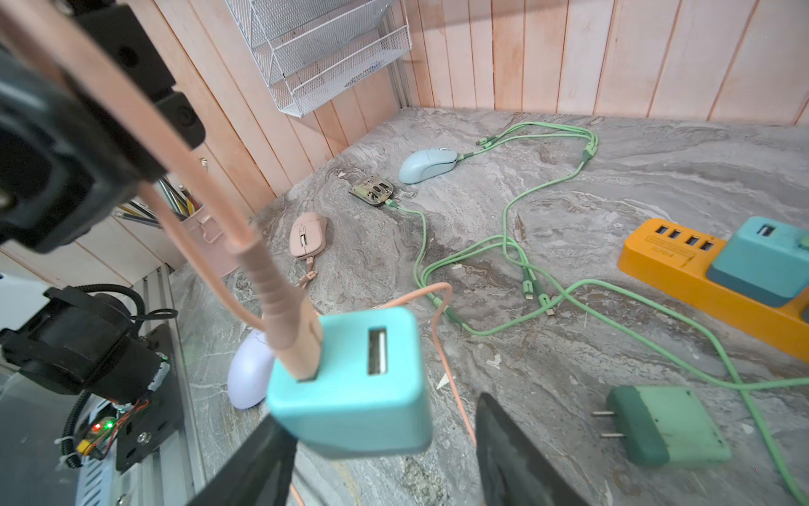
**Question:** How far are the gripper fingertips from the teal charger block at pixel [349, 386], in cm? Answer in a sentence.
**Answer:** The fingertips are 3.4 centimetres from the teal charger block at pixel [349, 386].

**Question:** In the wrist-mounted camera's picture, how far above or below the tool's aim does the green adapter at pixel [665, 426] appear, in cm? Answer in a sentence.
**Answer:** Go 8.7 centimetres down.

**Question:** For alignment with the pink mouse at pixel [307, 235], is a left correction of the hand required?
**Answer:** yes

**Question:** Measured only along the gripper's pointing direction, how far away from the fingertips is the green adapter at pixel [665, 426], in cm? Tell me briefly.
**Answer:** Estimated 5.3 centimetres.

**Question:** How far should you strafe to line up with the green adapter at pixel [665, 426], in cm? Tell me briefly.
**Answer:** 17.5 centimetres to the right or so.

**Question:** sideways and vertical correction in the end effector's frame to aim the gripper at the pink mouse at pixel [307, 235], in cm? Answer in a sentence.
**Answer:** In gripper coordinates, pointing the fingers straight at the pink mouse at pixel [307, 235] calls for a shift of 13.8 centimetres to the left and 10.1 centimetres down.

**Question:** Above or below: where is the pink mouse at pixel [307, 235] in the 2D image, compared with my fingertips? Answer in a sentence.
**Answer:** The pink mouse at pixel [307, 235] appears above the fingertips in the 2D image.

